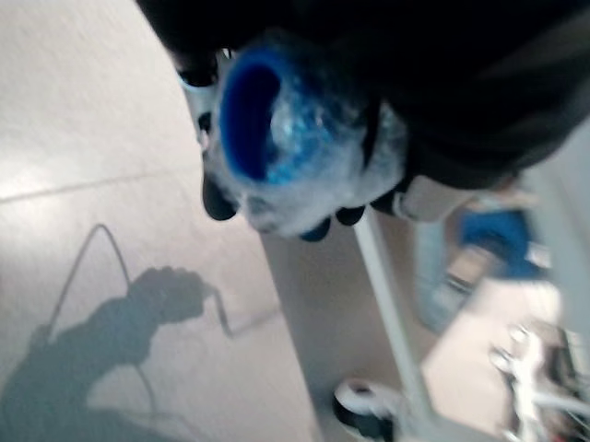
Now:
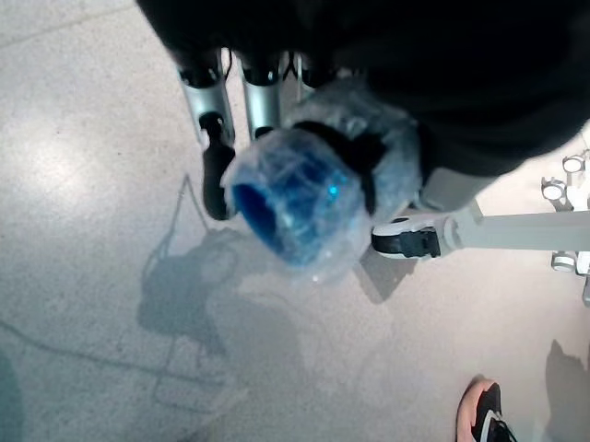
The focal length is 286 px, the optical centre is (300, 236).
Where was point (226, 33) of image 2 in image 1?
on the gripper
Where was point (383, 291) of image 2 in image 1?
out of view
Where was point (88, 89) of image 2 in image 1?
[142, 242]
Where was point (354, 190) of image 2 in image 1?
moved
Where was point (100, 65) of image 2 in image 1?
[159, 223]
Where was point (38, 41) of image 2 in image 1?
[114, 196]
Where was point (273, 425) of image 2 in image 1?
out of view
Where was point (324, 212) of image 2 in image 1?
moved
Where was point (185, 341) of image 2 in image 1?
out of view
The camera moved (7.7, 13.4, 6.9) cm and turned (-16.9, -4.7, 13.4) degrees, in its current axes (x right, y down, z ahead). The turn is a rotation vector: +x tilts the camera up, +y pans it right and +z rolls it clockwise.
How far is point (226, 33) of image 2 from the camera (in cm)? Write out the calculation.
Match in image 1: it moves with the camera, so can't triangulate
Depth ≈ 7.9 cm
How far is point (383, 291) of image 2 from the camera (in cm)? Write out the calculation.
Match in image 1: out of view, so can't triangulate
Depth ≈ 62.0 cm
